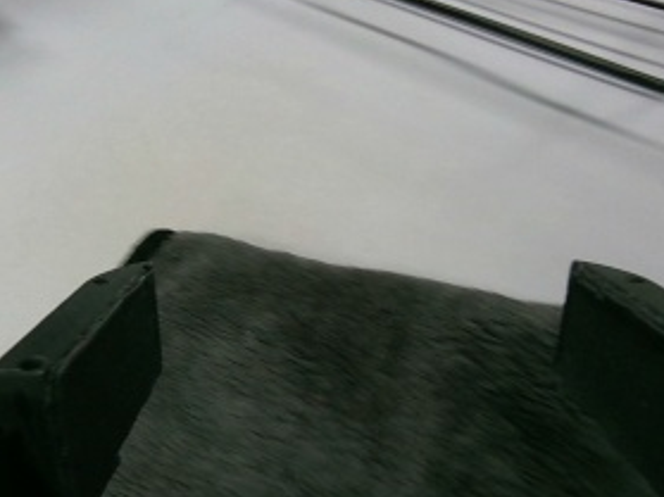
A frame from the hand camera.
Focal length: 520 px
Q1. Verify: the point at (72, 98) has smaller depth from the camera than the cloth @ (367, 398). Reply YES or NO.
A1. NO

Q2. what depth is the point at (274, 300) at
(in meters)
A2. Around 0.151 meters

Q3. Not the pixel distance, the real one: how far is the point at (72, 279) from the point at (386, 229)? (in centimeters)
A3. Around 12.5 centimeters

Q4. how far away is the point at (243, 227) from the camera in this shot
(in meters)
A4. Around 0.200 meters

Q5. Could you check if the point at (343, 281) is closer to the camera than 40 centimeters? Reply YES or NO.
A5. YES

